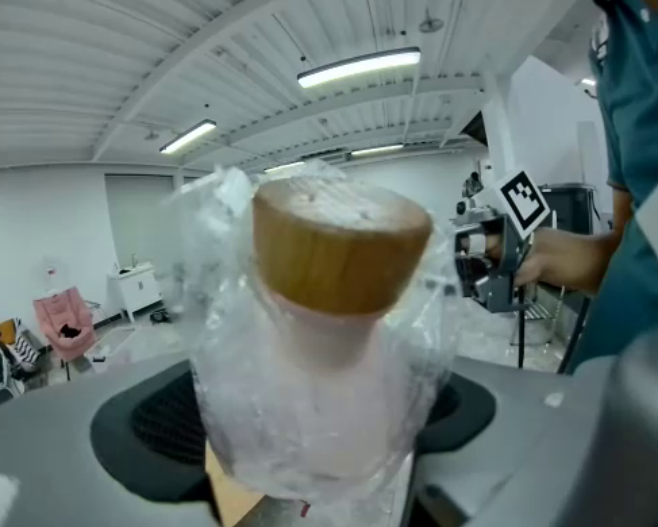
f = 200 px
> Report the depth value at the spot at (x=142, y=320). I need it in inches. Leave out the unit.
92.0
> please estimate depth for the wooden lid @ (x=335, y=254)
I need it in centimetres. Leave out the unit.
6.5
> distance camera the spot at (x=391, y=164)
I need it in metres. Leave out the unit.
5.492
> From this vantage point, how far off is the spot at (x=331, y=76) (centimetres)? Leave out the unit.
153.1
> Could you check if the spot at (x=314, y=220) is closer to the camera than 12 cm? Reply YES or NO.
YES
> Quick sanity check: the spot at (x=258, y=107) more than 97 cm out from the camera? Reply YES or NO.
YES
